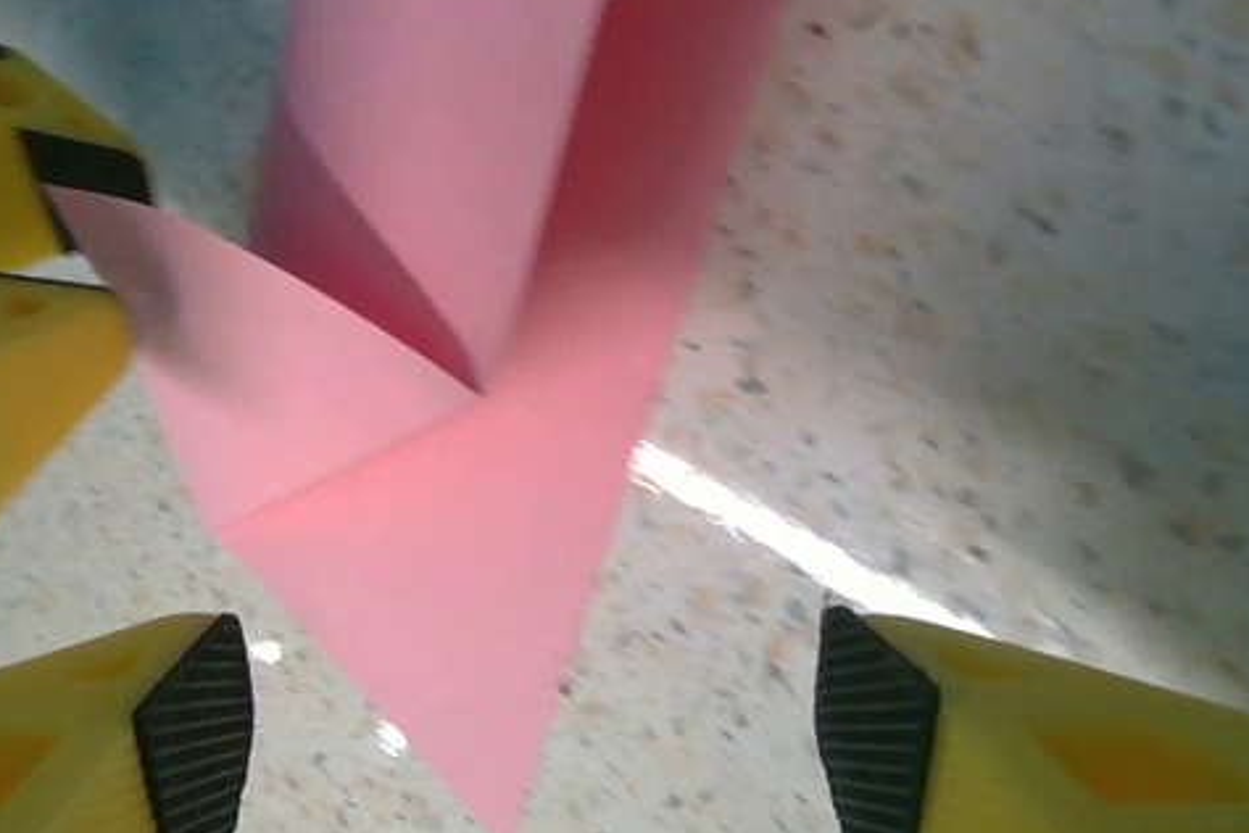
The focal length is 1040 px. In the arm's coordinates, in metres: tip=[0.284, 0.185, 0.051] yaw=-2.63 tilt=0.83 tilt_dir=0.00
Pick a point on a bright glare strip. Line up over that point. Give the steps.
Bright glare strip: at (660, 470)
Where the gripper would land: (787, 541)
Error right in the image ≈ -0.020 m
Error up in the image ≈ 0.005 m
Image right, in the arm's axes = (cos(yaw), sin(yaw)) = (cos(-2.63), sin(-2.63)) = (-0.872, -0.490)
Image up, in the arm's axes = (-sin(yaw), cos(yaw)) = (0.490, -0.872)
Move = error right · image right + error up · image up = -0.020 · (-0.872, -0.490) + 0.005 · (0.490, -0.872) = (0.020, 0.005) m
New position = tip + move = (0.284, 0.185) + (0.020, 0.005) = (0.304, 0.190) m
Distance to move = √(0.020² + 0.005²) = 0.021 m
Lined up already (within 0.02 m)? 0.021 ≥ 0.02, so no
